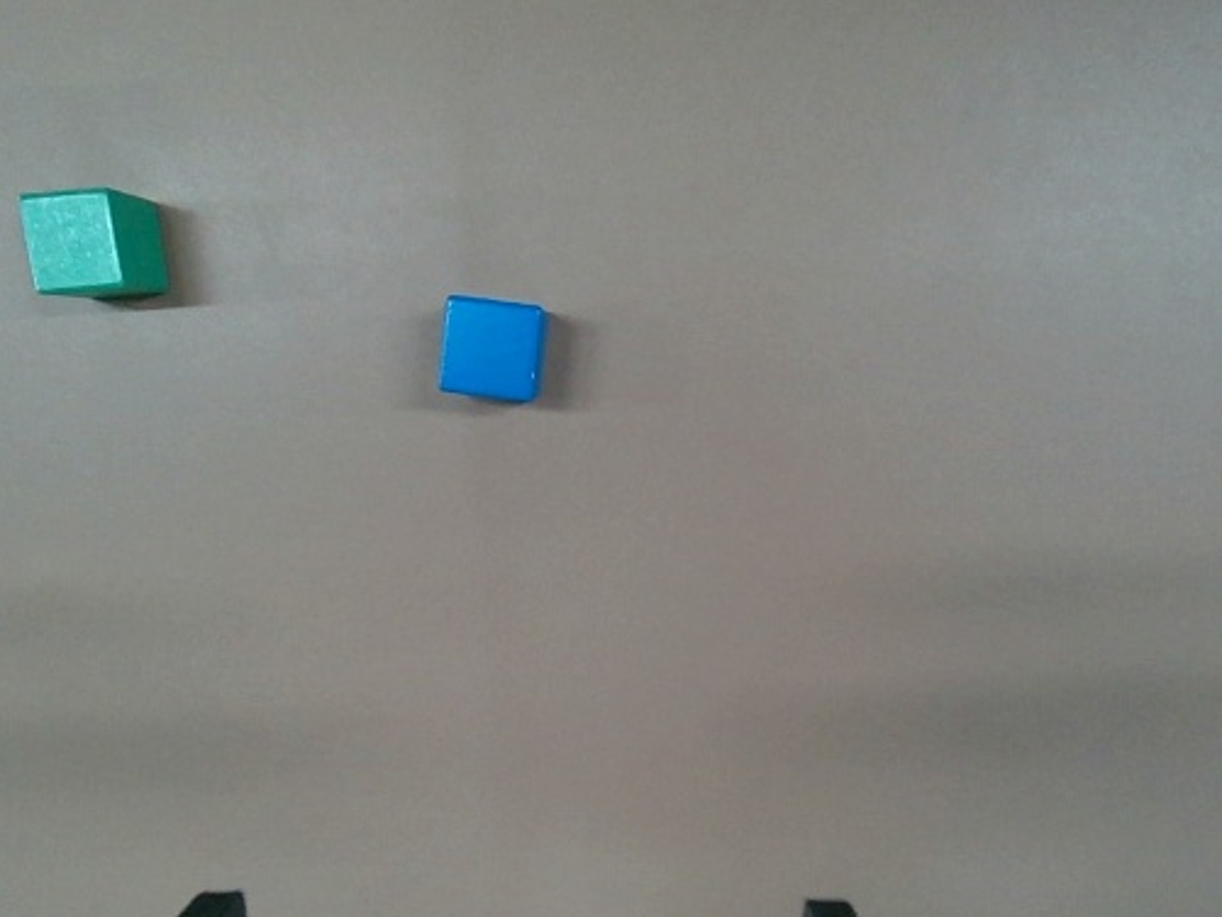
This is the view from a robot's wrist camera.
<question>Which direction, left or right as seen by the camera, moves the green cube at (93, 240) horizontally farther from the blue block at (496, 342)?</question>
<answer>left</answer>
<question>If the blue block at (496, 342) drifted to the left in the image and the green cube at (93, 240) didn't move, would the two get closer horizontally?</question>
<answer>yes</answer>
